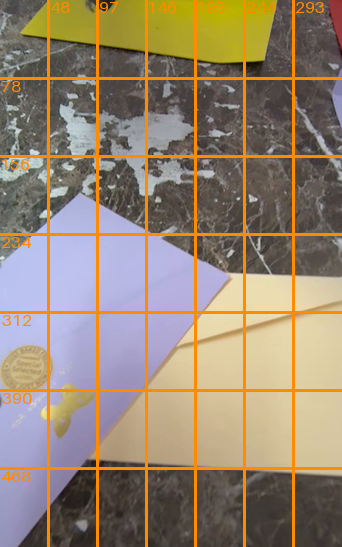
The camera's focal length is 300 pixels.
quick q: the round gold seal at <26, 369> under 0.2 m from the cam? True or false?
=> True.
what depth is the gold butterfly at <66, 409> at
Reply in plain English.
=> In this image, the depth of the gold butterfly at <66, 409> is roughly 0.140 m.
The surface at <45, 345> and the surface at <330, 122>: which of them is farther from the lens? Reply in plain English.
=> Depth comparison of the surface at <45, 345> and the surface at <330, 122>: the farther is the surface at <330, 122>.
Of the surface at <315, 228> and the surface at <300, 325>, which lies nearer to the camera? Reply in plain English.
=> Of the surface at <315, 228> and the surface at <300, 325>, nearest the camera position is the surface at <300, 325>.
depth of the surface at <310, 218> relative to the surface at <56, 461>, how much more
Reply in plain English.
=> Compared with the surface at <56, 461>, the surface at <310, 218> is farther from the lens by 0.096 m.
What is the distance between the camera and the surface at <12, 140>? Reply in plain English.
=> The surface at <12, 140> has a depth from the camera of 0.253 m.
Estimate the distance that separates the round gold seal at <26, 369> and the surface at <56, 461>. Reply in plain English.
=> The Euclidean distance from the round gold seal at <26, 369> to the surface at <56, 461> measures 0.049 m.
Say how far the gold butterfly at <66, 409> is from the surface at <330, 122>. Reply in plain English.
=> The surface at <330, 122> lies at a distance from the gold butterfly at <66, 409> of about 0.291 m.
